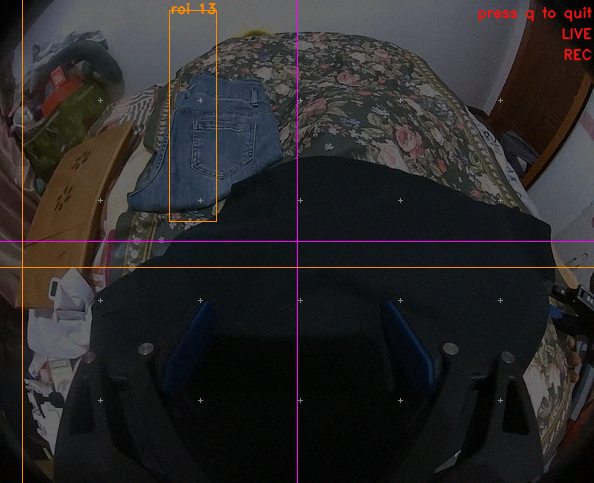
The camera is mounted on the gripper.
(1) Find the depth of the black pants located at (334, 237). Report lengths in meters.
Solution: 0.131
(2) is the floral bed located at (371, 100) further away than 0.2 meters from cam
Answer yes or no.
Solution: Yes
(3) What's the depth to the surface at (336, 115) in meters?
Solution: 0.252
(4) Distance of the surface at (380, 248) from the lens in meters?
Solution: 0.129
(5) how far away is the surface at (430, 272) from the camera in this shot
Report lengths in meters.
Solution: 0.123
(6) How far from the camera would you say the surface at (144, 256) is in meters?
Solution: 0.249
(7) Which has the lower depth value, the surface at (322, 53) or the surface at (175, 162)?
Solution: surface at (175, 162)
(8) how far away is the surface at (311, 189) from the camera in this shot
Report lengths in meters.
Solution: 0.179
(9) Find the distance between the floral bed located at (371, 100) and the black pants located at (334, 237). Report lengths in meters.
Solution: 0.279
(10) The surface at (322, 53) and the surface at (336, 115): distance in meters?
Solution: 0.424
